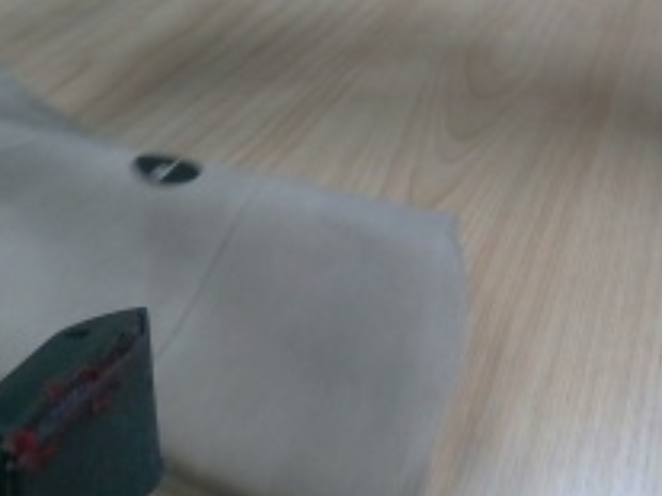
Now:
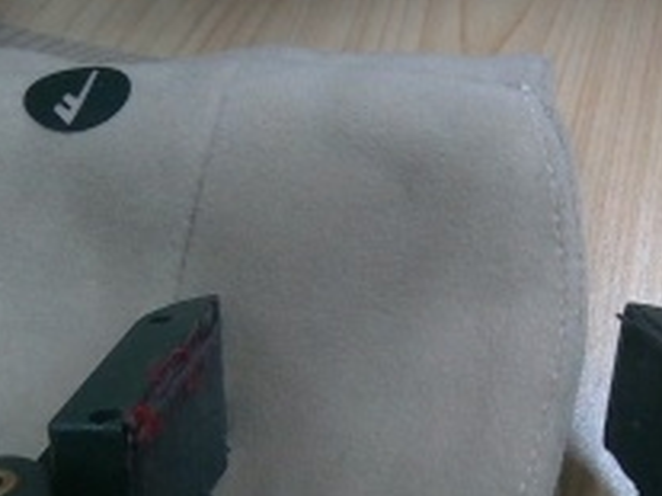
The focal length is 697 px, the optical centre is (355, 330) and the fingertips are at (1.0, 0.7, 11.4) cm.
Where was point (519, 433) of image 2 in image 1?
[413, 419]
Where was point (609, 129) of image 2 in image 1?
[500, 267]
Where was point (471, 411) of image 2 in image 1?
[383, 401]
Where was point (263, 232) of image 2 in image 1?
[255, 276]
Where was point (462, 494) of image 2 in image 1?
[372, 448]
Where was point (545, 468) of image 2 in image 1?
[426, 441]
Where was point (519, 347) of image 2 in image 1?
[421, 360]
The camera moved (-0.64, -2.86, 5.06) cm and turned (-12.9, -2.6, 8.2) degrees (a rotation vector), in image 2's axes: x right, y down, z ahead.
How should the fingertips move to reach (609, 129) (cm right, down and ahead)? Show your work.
Match in image 1: (500, 267)
Lens distortion: small
Without the rotation = (500, 267) rotated by (12.9, 2.6, -8.2) degrees = (519, 77)
Disparity in x = 519 - 609 = -90 px
Pixels from centre = 519 - 355 = 164 px
Depth = (focal length × move right - pixels from centre × move ahead) / disparity = (697 × (-0.64) - 164 × 5.06) / (-90) = (-446.08 - 829.84) / (-90) = -1275.92 / (-90) = 14.2 cm
Right of the camera = (x - centre x) × depth / focal length = (609 - 355) × 14.2 / 697 = 5.2 cm
Down from the camera = (y - centre y) × depth / focal length = (129 - 330) × 14.2 / 697 = -4.1 cm
From the fingertips = (right, down, depth) - fingertips = (5.2, -4.1, 14.2) - (1.0, 0.7, 11.4) = (4.2, -4.8, 2.8) cm
Between the fingers? no
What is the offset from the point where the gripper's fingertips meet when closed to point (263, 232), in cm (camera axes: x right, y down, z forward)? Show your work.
Match in image 1: (255, 276)
Lens distortion: small
Without the rotation = (255, 276) rotated by (12.9, 2.6, -8.2) degrees = (265, 127)
Disparity in y = 127 - 232 = -105 px
Pixels from centre = 127 - 330 = -203 px
Depth = (focal length × move down - pixels from centre × move ahead) / disparity = (697 × (-2.86) - (-203) × 5.06) / (-105) = (-1993.42 - (-1027.18)) / (-105) = -966.24 / (-105) = 9.2 cm
Right of the camera = (x - centre x) × depth / focal length = (263 - 355) × 9.2 / 697 = -1.2 cm
Down from the camera = (y - centre y) × depth / focal length = (232 - 330) × 9.2 / 697 = -1.3 cm
From the fingertips = (right, down, depth) - fingertips = (-1.2, -1.3, 9.2) - (1.0, 0.7, 11.4) = (-2.2, -2.0, -2.2) cm
Between the fingers? no
